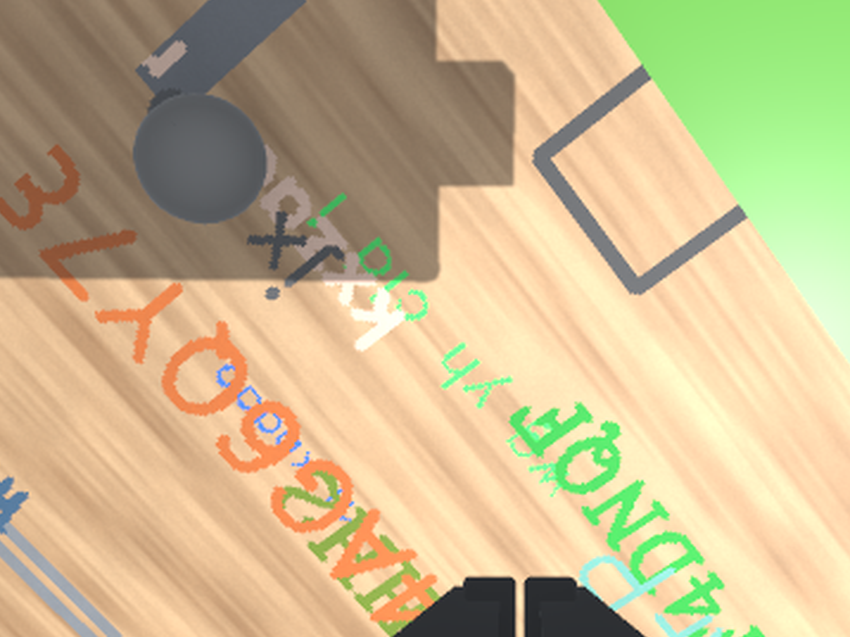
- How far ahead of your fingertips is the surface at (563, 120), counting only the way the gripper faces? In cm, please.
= 10.7
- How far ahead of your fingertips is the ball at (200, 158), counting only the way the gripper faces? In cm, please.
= 8.3
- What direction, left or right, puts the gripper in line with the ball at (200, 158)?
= left
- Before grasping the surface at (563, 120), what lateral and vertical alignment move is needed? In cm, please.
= right: 0.9, up: 6.3
